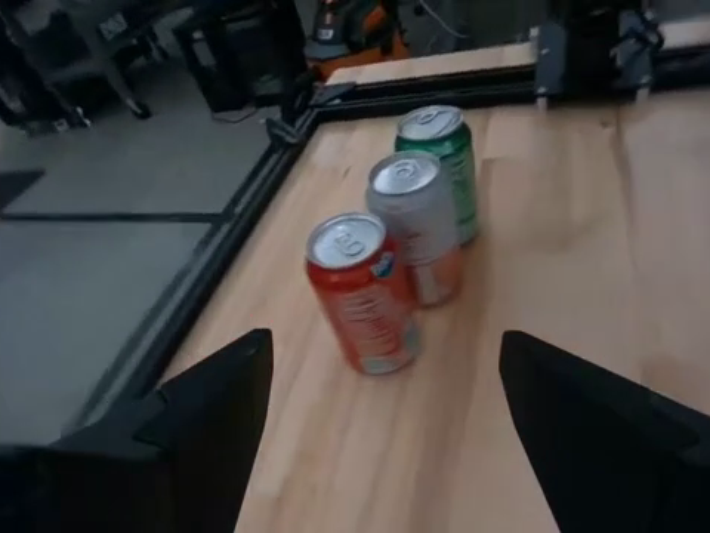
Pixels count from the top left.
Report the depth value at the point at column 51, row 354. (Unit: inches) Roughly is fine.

~71 in

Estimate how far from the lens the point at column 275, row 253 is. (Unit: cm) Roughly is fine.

~52 cm

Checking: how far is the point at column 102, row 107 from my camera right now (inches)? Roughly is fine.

~147 in

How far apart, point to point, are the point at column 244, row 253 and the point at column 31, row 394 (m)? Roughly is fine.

~1.60 m

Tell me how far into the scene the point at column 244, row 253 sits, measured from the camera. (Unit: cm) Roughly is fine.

~54 cm

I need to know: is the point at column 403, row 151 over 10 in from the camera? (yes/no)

yes

